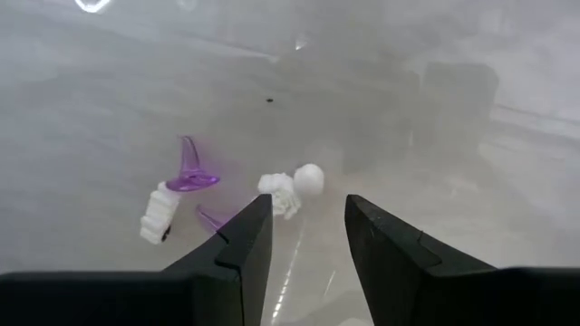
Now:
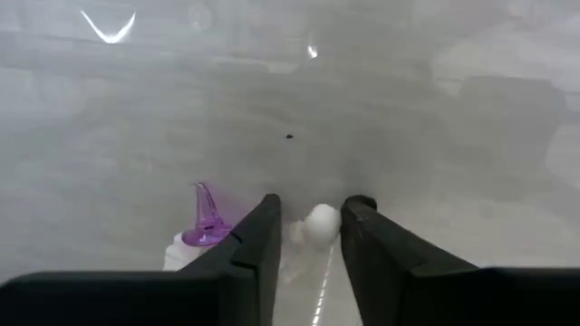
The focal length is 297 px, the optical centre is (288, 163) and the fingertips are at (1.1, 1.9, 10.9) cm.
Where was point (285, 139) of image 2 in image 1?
[265, 102]
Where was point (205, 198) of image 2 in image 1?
[190, 151]
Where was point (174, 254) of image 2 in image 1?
[159, 198]
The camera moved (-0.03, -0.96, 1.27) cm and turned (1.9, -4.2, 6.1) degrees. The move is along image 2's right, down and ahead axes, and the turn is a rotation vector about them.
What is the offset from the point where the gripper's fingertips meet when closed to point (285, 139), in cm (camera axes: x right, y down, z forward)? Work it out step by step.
Same point in image 1: (265, 102)
Lens distortion: small
Without the rotation = (265, 102) rotated by (-1.9, 4.2, -6.1) degrees = (281, 114)
Disparity in y = 114 - 139 = -25 px
Pixels from centre = 114 - 163 = -49 px
Depth = (focal length · move down - pixels from centre · move ahead) / disparity = (297 · (-0.96) - (-49) · 1.27) / (-25) = (-285.12 - (-62.23)) / (-25) = -222.89 / (-25) = 8.9 cm
Right of the camera = (x - centre x) · depth / focal length = (285 - 288) · 8.9 / 297 = -0.1 cm
Down from the camera = (y - centre y) · depth / focal length = (139 - 163) · 8.9 / 297 = -0.7 cm
Offset = (right, down, depth) - fingertips = (-0.1, -0.7, 8.9) - (1.1, 1.9, 10.9) = (-1.2, -2.6, -2.0) cm
Would closing now pinch that exact spot? no
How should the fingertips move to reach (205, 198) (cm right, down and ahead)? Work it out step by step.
Same point in image 1: (190, 151)
Lens distortion: small
Without the rotation = (190, 151) rotated by (-1.9, 4.2, -6.1) degrees = (213, 170)
Disparity in y = 170 - 198 = -28 px
Pixels from centre = 170 - 163 = 7 px
Depth = (focal length · move down - pixels from centre · move ahead) / disparity = (297 · (-0.96) - 7 · 1.27) / (-28) = (-285.12 - 8.89) / (-28) = -294.01 / (-28) = 10.5 cm
Right of the camera = (x - centre x) · depth / focal length = (205 - 288) · 10.5 / 297 = -2.9 cm
Down from the camera = (y - centre y) · depth / focal length = (198 - 163) · 10.5 / 297 = 1.2 cm
Offset = (right, down, depth) - fingertips = (-2.9, 1.2, 10.5) - (1.1, 1.9, 10.9) = (-4.0, -0.7, -0.4) cm
Would closing now pinch that exact spot? maybe
